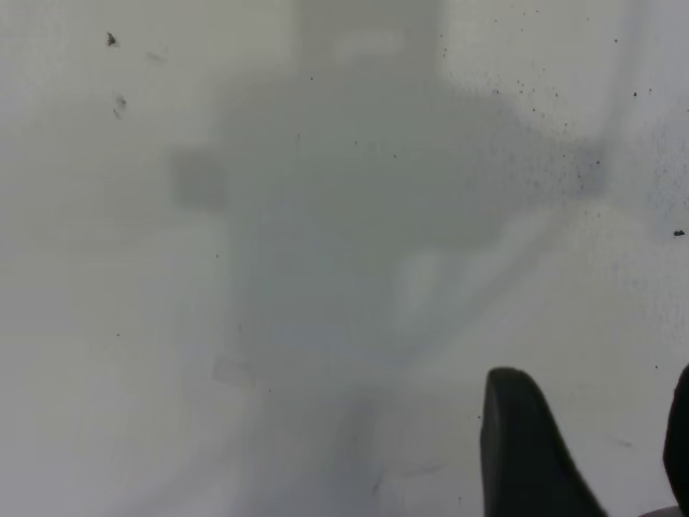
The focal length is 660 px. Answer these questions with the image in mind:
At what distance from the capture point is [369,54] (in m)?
0.228

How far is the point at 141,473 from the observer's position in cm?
30.2

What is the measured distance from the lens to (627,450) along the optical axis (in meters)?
0.295

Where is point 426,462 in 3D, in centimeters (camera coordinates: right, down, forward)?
(3.4, 8.9, 29.8)

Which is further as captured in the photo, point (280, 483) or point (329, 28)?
point (280, 483)

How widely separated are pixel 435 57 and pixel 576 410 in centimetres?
16.2

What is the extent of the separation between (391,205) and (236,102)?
0.067 meters

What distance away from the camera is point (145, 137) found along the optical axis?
0.787 feet

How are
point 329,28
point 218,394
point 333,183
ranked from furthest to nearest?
point 218,394 → point 333,183 → point 329,28

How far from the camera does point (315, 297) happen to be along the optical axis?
265mm

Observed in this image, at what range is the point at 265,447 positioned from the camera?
296 mm

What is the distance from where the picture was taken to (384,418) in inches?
11.37

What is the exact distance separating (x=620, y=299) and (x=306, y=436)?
144 mm

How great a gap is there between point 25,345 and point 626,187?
0.246m

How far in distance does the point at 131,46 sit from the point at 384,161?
96 millimetres

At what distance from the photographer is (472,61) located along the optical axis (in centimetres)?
22.9

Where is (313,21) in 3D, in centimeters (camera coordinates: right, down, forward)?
(-1.3, -8.3, 22.4)

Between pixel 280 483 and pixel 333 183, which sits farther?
pixel 280 483

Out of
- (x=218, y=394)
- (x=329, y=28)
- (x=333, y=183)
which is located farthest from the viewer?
(x=218, y=394)

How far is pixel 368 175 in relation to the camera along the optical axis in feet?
0.803

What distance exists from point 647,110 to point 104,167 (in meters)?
0.196

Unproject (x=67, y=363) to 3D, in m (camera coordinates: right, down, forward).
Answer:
(-0.119, 0.041, 0.279)

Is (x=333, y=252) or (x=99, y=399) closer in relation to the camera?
(x=333, y=252)
